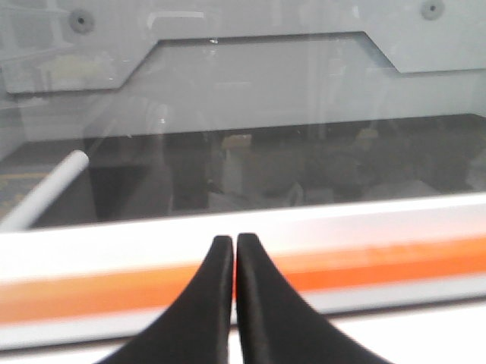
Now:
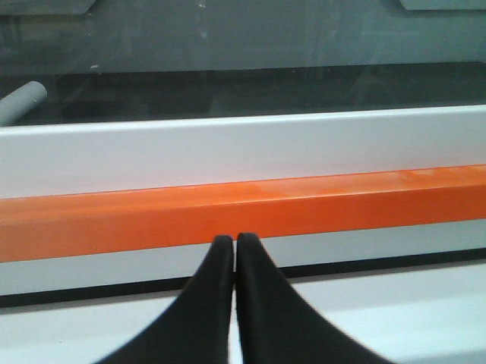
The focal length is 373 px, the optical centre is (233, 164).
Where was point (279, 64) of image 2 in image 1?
[286, 122]
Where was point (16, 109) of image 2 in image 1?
[65, 180]
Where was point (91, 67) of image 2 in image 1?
[122, 131]
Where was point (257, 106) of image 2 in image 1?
[266, 167]
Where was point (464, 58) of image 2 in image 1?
[458, 111]
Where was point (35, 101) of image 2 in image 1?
[81, 169]
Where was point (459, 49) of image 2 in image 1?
[453, 104]
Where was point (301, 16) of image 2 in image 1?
[304, 81]
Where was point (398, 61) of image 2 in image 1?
[395, 116]
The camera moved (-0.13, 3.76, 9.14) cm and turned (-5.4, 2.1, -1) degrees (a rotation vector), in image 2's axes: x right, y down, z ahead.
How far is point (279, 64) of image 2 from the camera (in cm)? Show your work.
Match in image 1: (286, 122)
Lens distortion: small
With the camera's turn undone = (286, 122) rotated by (5.4, -2.1, 1) degrees = (274, 87)
Shift in y = 87 − 64 = 23 px
Pixels from centre = 87 − 164 = -77 px
Depth = (focal length × move down − pixels from centre × move ahead) / shift = (373 × 3.76 − (-77) × 9.14) / 23 = (1402.48 − (-703.78)) / 23 = 2106.26 / 23 = 91.6 cm
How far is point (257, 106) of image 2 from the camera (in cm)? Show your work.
Match in image 1: (266, 167)
Lens distortion: small
With the camera's turn undone = (266, 167) rotated by (5.4, -2.1, 1) degrees = (253, 132)
Shift in y = 132 − 106 = 26 px
Pixels from centre = 132 − 164 = -32 px
Depth = (focal length × move down − pixels from centre × move ahead) / shift = (373 × 3.76 − (-32) × 9.14) / 26 = (1402.48 − (-292.48)) / 26 = 1694.96 / 26 = 65.2 cm
